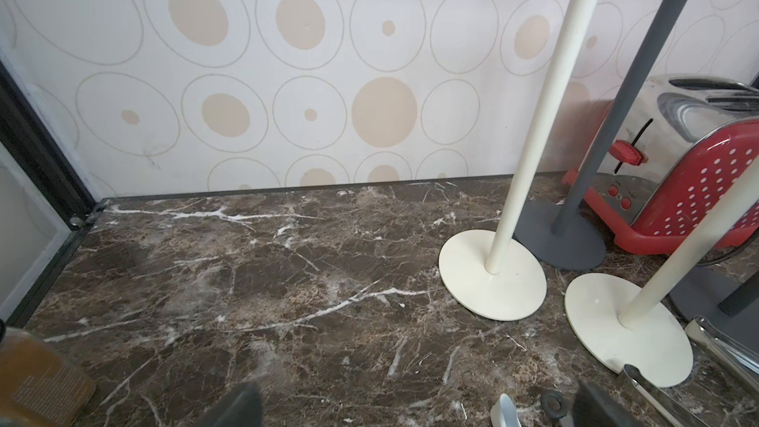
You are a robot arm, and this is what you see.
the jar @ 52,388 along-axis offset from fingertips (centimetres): 9
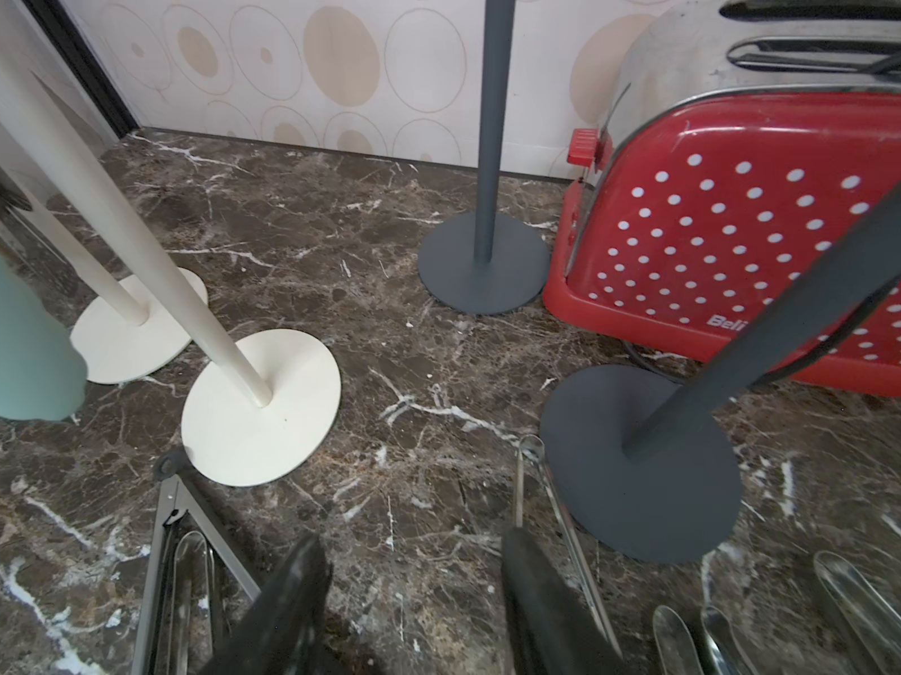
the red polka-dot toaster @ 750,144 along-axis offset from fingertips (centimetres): 16
